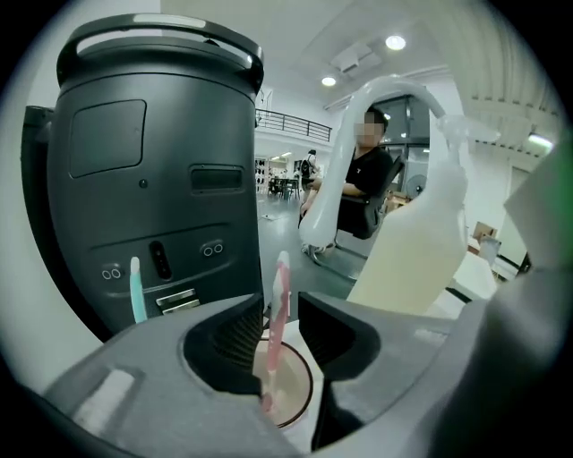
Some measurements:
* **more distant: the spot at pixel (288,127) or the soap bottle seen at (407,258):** the spot at pixel (288,127)
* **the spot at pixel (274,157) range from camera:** 540 centimetres
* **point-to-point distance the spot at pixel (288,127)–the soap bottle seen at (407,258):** 638 centimetres
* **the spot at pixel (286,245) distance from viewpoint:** 151 centimetres
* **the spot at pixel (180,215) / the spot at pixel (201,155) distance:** 12 centimetres
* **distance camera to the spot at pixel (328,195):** 10 centimetres
